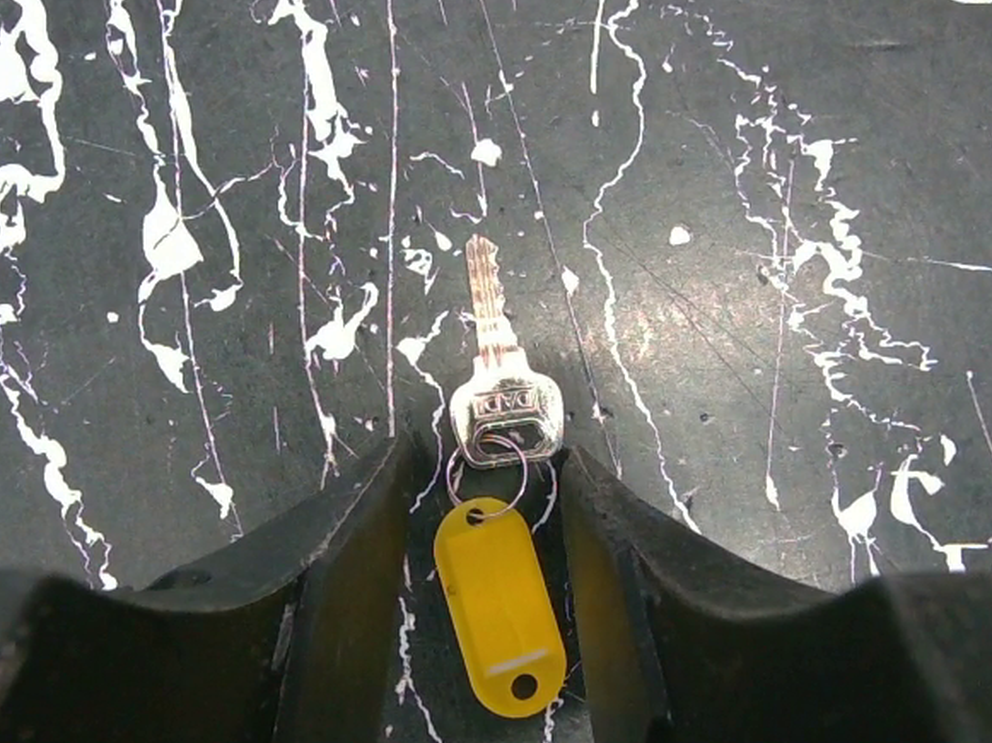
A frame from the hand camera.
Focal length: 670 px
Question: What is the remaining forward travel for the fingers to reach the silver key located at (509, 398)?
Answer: 14mm.

